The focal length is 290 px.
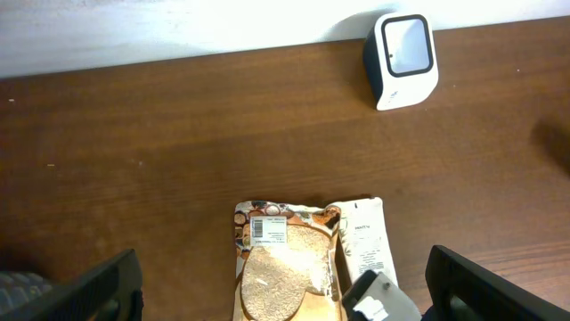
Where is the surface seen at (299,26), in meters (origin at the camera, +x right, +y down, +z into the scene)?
(0.021, -0.215, 0.458)

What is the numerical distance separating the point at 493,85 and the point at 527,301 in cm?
56.7

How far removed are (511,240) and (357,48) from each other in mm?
391

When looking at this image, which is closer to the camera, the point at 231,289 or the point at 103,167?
the point at 231,289

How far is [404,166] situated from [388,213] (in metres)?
0.081

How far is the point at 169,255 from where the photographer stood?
0.394 metres

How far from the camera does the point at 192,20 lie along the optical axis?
1.351 feet

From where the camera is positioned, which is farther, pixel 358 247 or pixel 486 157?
pixel 486 157

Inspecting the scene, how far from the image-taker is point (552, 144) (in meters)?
0.483

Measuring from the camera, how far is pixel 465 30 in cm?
53.3

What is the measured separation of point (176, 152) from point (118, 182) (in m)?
0.091

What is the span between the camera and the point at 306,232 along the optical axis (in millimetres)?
388

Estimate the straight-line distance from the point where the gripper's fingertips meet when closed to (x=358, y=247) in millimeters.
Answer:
316

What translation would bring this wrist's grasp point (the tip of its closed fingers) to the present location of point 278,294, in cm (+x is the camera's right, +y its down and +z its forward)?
(-0.9, 13.7, 27.5)

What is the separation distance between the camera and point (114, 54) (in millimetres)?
447

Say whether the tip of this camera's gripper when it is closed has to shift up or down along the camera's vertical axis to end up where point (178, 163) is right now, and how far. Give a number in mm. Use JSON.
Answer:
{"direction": "up", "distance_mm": 31}

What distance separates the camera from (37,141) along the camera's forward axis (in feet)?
1.391

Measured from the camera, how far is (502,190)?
0.454 metres

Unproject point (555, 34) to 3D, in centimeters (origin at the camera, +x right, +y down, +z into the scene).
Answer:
(51.3, -24.2, 54.7)

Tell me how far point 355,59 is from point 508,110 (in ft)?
0.911

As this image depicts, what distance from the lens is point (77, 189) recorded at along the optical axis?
1.343 ft

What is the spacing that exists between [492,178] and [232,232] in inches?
16.41

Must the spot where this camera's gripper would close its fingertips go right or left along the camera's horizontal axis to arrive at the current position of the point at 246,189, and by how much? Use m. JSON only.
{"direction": "left", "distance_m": 0.058}

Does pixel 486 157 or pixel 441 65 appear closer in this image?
pixel 486 157

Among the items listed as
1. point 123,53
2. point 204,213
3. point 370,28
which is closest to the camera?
point 204,213

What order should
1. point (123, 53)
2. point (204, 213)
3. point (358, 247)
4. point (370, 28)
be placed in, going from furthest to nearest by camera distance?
point (370, 28) > point (123, 53) > point (204, 213) > point (358, 247)

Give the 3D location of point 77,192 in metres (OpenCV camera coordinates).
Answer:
(-0.297, 0.044, 0.409)
